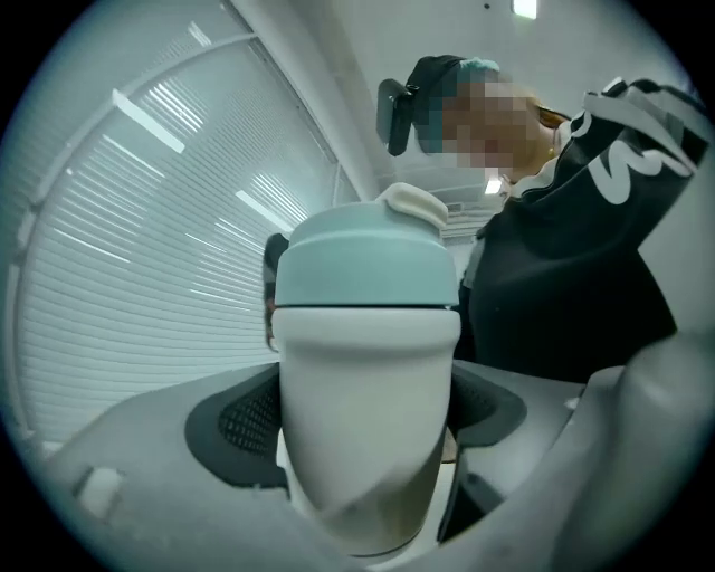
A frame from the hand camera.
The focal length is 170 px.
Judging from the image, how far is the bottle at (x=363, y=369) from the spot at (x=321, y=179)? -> Around 121.0 centimetres, point to point.
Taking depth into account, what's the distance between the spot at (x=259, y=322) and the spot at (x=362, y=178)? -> 187.4 centimetres or so.
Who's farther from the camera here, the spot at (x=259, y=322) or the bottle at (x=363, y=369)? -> The spot at (x=259, y=322), it's more distant.
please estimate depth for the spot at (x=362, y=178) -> The depth is 176.0 centimetres.
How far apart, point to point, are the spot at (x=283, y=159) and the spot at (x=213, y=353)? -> Approximately 86.7 centimetres.
